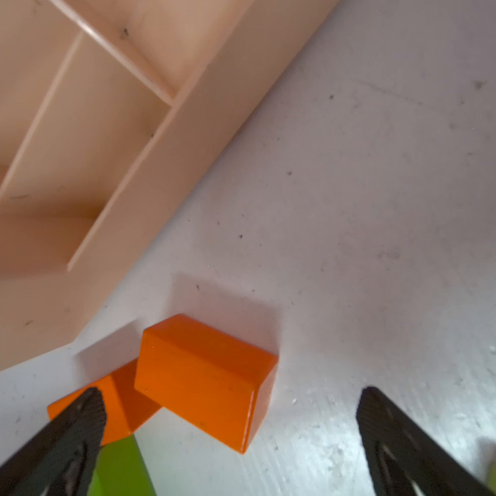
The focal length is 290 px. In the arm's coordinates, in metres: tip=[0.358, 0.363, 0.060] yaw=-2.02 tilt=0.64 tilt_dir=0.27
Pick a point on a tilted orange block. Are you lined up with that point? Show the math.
Tilted orange block: at (206, 378)
Spot straight below the gripper: (268, 365)
Offset right in the picture ≈ -0.023 m
Offset up in the picture ≈ -0.005 m
Picture right, in the arm's axes = (cos(yaw), sin(yaw)) = (cos(-2.02), sin(-2.02)) = (-0.434, -0.901)
Picture up, in the arm's axes = (-sin(yaw), cos(yaw)) = (0.901, -0.434)
Move = offset right · picture right + offset up · picture up = -0.023 · (-0.434, -0.901) + (-0.005) · (0.901, -0.434) = (0.005, 0.023) m
Goal = tip + move = (0.358, 0.363) + (0.005, 0.023) = (0.363, 0.386) m
Length of the move = √(0.005² + 0.023²) = 0.024 m
Lined up (within 0.02 m)? 0.024 ≥ 0.02, so no
